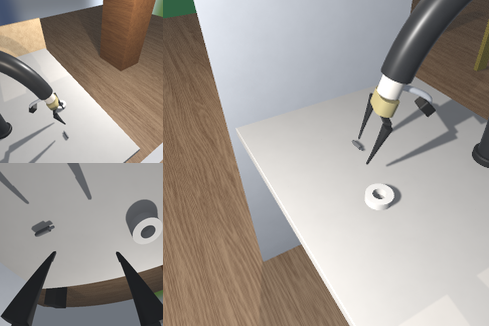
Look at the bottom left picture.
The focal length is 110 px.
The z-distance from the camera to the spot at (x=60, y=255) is 0.256 m.
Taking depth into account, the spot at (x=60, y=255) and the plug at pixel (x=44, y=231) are 0.087 m apart.
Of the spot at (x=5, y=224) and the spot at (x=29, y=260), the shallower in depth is the spot at (x=5, y=224).
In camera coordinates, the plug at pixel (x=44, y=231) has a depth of 0.189 m.
